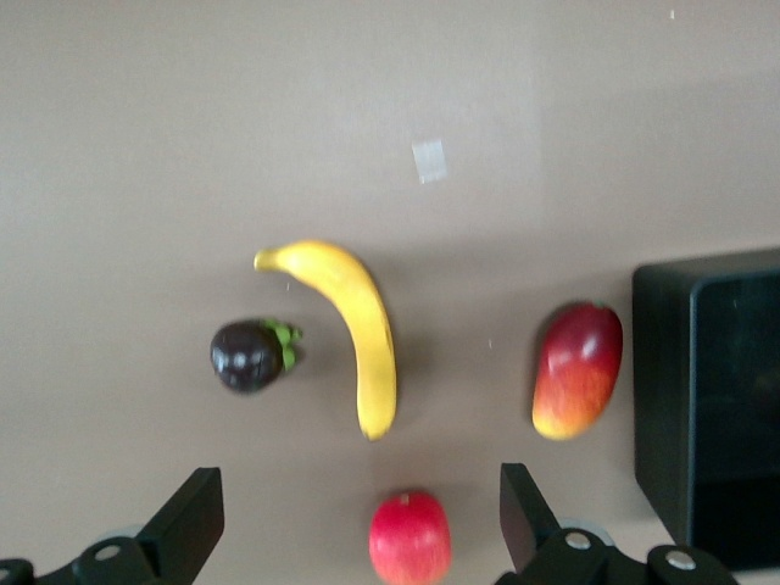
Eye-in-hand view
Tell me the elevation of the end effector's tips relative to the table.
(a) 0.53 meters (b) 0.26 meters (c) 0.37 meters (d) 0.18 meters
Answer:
b
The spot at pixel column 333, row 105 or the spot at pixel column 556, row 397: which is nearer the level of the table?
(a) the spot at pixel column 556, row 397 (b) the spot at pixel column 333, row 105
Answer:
b
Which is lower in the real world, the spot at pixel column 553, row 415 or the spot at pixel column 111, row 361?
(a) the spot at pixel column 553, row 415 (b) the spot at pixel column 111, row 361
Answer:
b
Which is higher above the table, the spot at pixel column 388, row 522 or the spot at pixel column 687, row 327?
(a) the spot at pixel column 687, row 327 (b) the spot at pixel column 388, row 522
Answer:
a
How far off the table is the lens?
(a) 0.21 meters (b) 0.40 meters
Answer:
b
